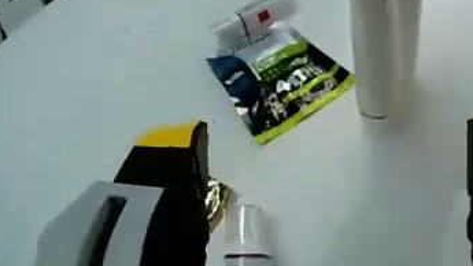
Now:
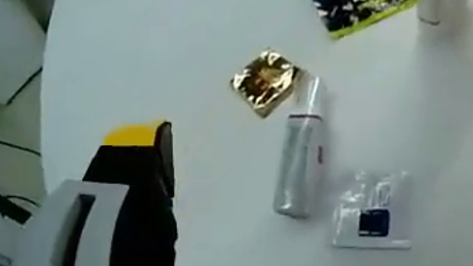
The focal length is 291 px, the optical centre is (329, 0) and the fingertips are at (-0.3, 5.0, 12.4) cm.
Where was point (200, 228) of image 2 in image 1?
out of view
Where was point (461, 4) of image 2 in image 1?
[407, 84]
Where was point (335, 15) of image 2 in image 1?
[257, 113]
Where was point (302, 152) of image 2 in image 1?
out of view
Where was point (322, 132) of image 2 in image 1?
out of view
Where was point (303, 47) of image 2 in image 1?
[227, 157]
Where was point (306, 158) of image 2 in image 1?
out of view
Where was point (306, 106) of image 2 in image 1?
[241, 242]
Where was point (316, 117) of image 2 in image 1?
[256, 255]
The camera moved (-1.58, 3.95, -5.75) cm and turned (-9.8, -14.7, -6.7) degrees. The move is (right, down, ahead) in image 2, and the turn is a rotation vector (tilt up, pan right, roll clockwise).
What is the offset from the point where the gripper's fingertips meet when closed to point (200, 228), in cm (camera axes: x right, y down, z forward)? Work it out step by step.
In image 1: out of view, so can't triangulate
Depth by eye ≈ 16.9 cm
Right of the camera ≈ -10.8 cm
Down from the camera ≈ 19.0 cm
From the fingertips = (right, down, depth) − fingertips = (-10.8, 19.0, 16.9) − (-0.3, 5.0, 12.4) = (-10.5, 14.0, 4.5) cm
If I closed now, would that point be between the fingertips? no
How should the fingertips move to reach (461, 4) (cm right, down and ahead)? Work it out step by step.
In image 1: (407, 84)
Lens distortion: too large to triangulate
Depth by eye ≈ 29.3 cm
Right of the camera ≈ 14.3 cm
Down from the camera ≈ 0.4 cm
From the fingertips = (right, down, depth) − fingertips = (14.3, 0.4, 29.3) − (-0.3, 5.0, 12.4) = (14.6, -4.6, 16.9) cm
If I closed now, would that point be between the fingertips? no
